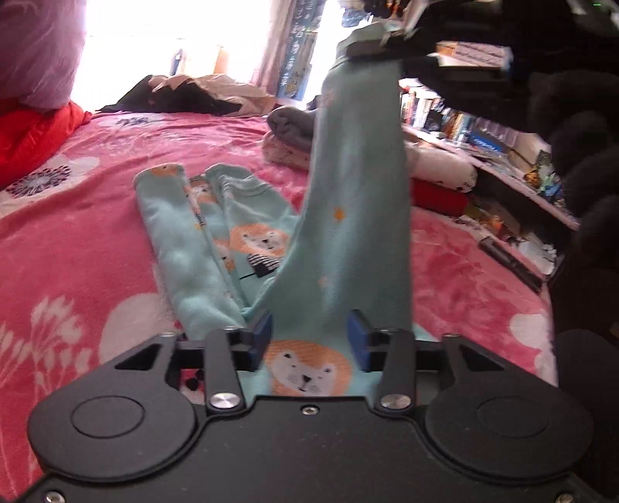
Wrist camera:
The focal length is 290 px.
(1) Calculate the distance from the pink floral bedspread near (77, 247) to pixel (435, 316).
Solution: approximately 0.369 m
(2) Calculate the distance from pixel (488, 228) to pixel (400, 59).
Solution: approximately 1.267 m
(3) Calculate the distance from pixel (138, 128) to pixel (266, 247).
Solution: approximately 0.553 m
(4) Calculate the distance from pixel (506, 299) to pixel (400, 358).
Solution: approximately 0.396 m
(5) What's the distance to the pink floral bedspread near (77, 247) from the camera position?
Solution: approximately 0.203 m
(6) Let me know the depth of pixel (138, 128).
Solution: approximately 0.558 m
(7) Estimate depth: pixel (400, 59).
Solution: approximately 0.134 m
(8) Say the depth of pixel (400, 358).
Solution: approximately 0.079 m
